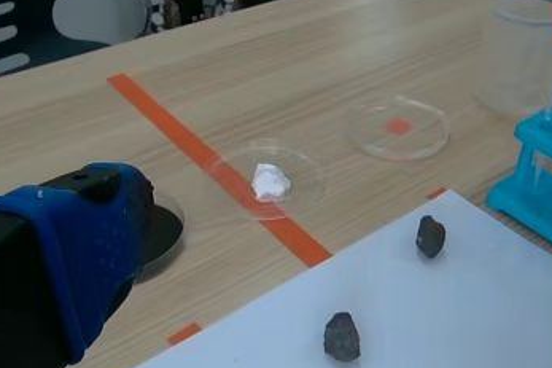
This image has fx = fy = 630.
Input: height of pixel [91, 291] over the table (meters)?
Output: 0.225
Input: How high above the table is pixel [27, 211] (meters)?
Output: 0.242
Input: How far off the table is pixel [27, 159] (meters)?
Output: 0.000
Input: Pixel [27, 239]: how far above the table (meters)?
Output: 0.240
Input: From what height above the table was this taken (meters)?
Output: 0.300
